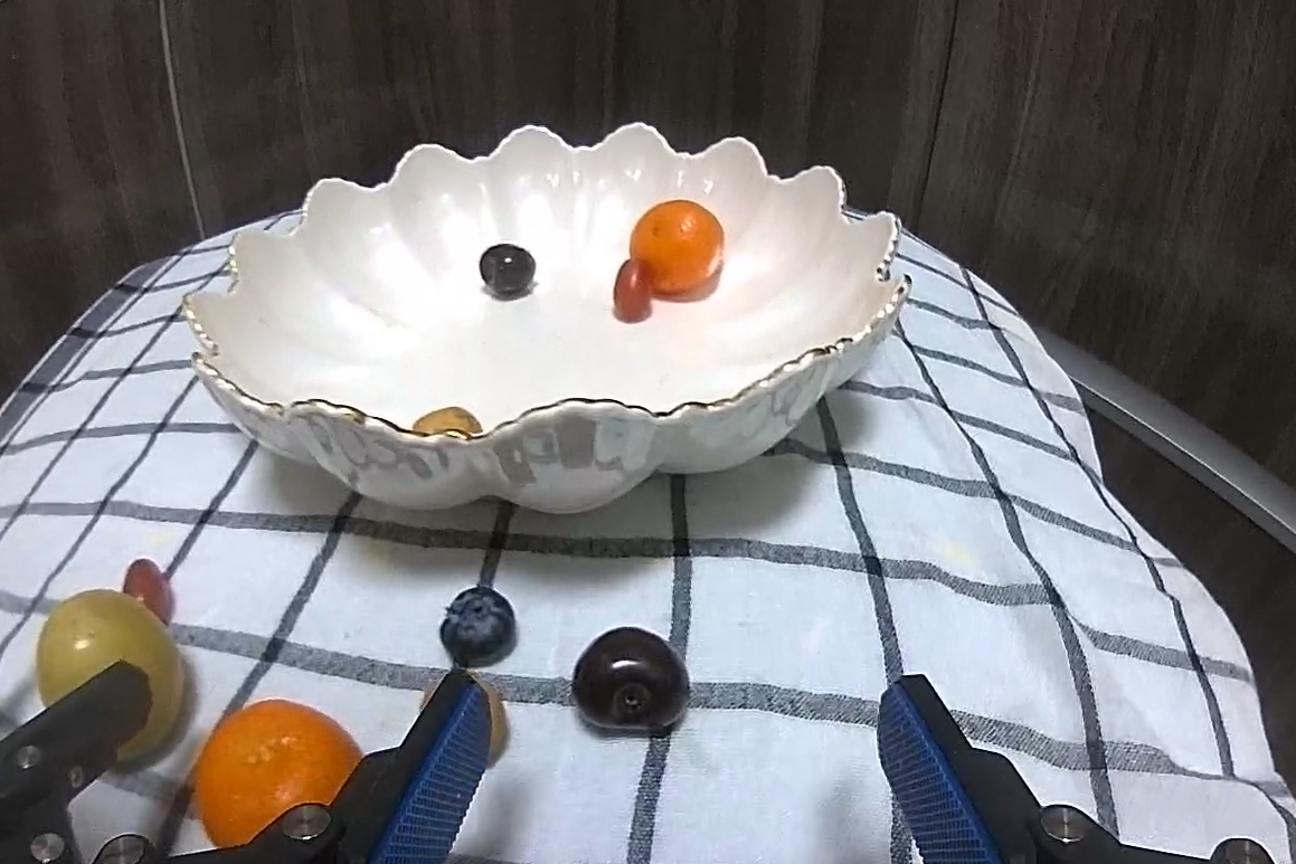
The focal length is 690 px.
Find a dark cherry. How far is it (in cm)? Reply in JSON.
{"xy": [627, 676], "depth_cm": 15.9}
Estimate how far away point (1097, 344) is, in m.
0.414
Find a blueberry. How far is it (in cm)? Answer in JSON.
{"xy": [479, 626], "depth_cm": 17.7}
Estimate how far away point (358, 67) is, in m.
0.463
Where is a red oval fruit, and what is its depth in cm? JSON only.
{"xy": [633, 293], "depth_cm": 29.9}
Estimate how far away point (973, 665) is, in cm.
18.2
